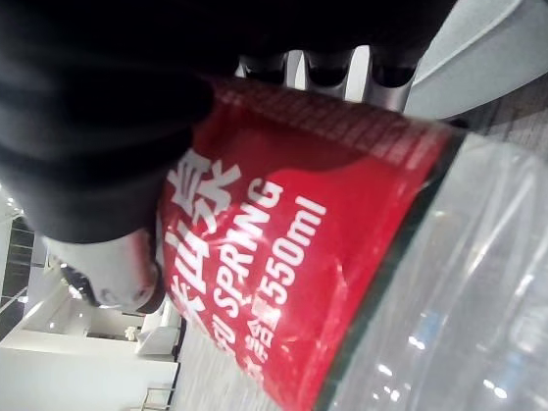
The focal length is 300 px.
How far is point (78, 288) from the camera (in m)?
0.08
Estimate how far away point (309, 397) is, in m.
0.07
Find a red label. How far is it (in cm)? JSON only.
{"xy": [282, 216], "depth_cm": 6.5}
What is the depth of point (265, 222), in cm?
6.6
